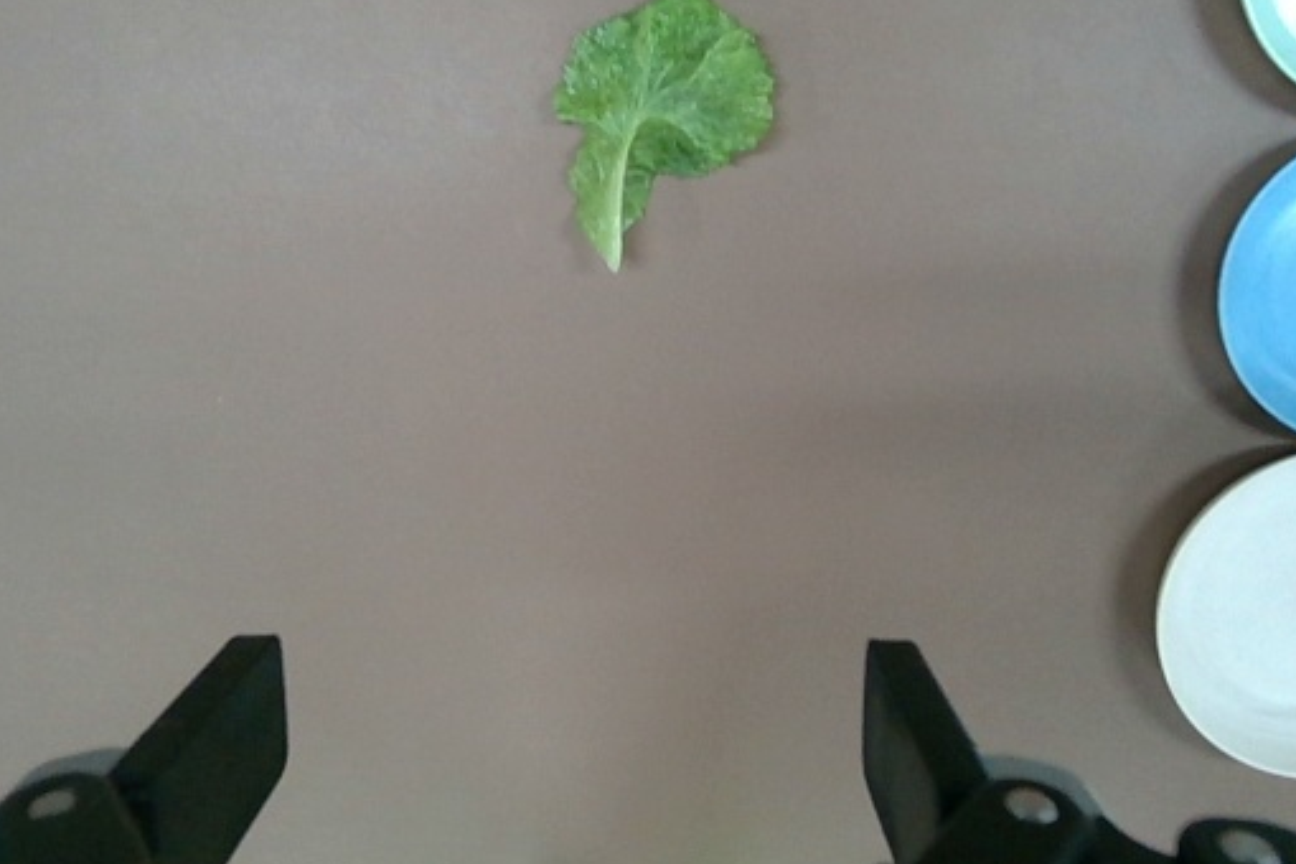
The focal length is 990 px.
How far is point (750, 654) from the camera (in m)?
0.664
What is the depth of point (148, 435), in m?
0.653
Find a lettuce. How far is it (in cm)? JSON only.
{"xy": [664, 85], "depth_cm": 59.6}
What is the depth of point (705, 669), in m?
0.667
